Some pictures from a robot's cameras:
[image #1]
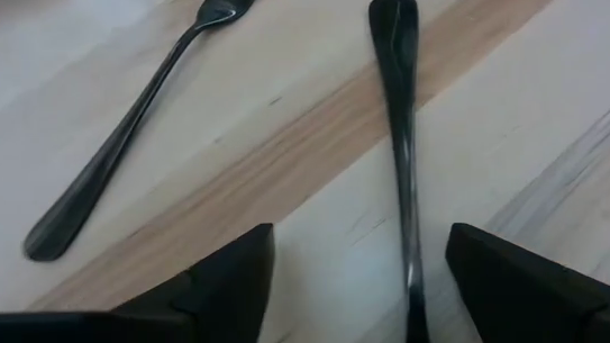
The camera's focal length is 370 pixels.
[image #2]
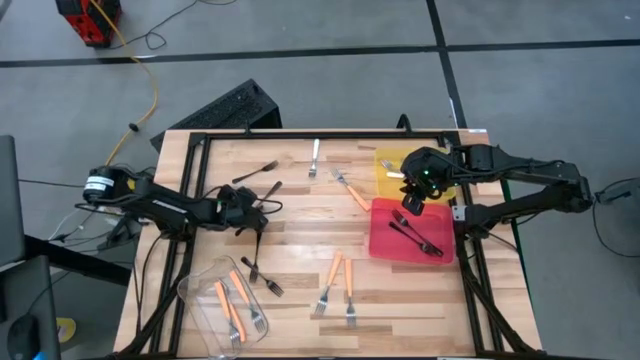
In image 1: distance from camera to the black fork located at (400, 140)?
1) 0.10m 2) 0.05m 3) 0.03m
1)
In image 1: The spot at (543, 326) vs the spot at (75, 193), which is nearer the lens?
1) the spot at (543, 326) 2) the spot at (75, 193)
1)
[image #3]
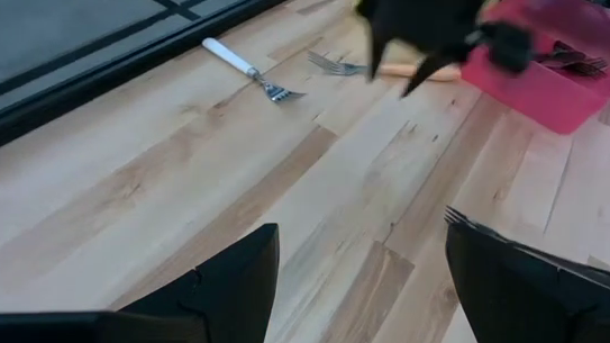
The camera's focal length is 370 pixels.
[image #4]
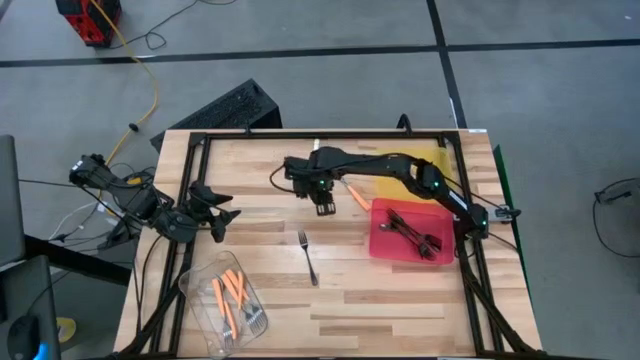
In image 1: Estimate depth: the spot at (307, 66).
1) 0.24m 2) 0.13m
2)
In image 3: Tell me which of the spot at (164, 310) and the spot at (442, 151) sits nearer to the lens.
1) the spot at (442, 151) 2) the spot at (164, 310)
2)
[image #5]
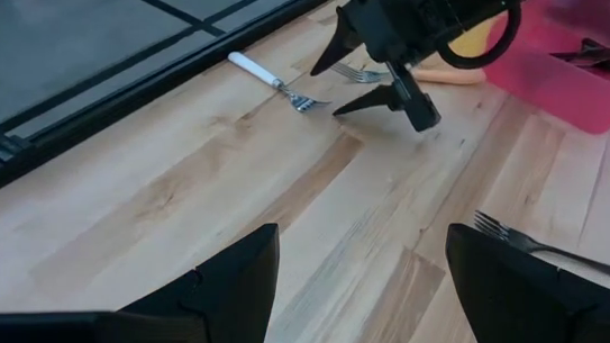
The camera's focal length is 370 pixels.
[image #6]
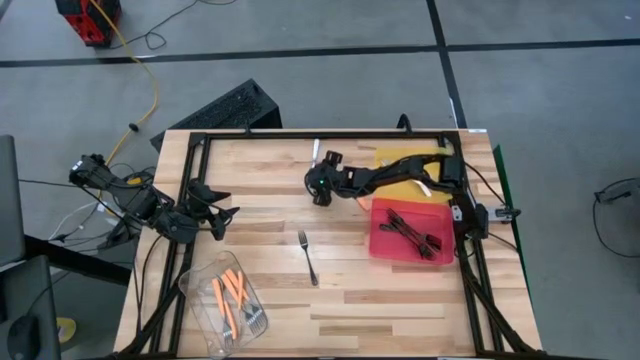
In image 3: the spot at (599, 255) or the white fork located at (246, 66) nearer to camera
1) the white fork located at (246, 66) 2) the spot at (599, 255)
2)
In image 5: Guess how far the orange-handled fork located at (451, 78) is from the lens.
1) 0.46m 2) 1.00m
1)
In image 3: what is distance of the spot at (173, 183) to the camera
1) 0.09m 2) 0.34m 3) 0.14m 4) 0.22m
2)
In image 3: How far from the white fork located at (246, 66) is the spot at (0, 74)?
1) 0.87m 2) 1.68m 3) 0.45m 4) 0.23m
2)
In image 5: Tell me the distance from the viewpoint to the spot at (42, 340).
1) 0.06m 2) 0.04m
2)
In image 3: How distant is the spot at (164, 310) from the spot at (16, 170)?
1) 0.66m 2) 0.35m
2)
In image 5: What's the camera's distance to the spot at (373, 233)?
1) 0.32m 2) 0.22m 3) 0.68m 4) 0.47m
1)
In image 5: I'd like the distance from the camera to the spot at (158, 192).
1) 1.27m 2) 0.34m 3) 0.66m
2)
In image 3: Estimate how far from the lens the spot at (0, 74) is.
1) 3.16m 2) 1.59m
2)
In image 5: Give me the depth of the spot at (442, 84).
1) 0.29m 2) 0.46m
2)
